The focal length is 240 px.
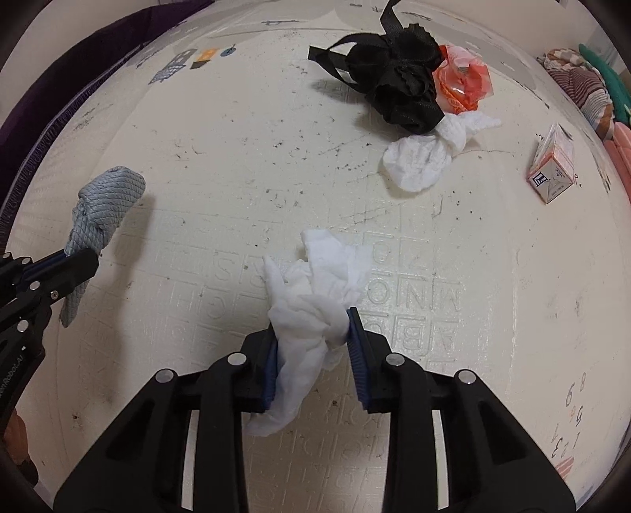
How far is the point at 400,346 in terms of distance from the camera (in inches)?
5.01

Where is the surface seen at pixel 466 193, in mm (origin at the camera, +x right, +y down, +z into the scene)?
(119, -47, 161)

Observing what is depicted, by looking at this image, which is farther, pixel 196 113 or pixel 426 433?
pixel 196 113

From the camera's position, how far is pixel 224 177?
16.8cm

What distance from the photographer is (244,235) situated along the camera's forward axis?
15.2cm

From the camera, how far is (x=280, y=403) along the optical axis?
93 mm

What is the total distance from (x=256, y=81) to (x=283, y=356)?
261 millimetres

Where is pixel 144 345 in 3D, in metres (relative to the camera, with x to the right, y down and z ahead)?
(-0.115, 0.063, 0.126)

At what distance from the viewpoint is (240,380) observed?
0.068 meters

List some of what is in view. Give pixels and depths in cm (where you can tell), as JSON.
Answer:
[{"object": "orange plastic wrapper", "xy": [461, 82], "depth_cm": 16.1}, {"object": "crumpled white tissue", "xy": [315, 299], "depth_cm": 10.0}, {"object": "small pink-and-white carton", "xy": [552, 169]}, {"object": "cream play mat", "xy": [221, 150], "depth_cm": 17.8}]

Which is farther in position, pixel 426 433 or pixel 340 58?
pixel 340 58

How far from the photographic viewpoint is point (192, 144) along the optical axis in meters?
0.181

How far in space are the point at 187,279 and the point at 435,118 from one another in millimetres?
210

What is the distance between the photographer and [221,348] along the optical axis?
0.128 metres

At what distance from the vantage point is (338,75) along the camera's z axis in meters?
0.181

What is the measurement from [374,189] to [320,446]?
17.0cm

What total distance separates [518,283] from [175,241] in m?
0.256

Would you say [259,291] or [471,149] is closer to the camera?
[259,291]
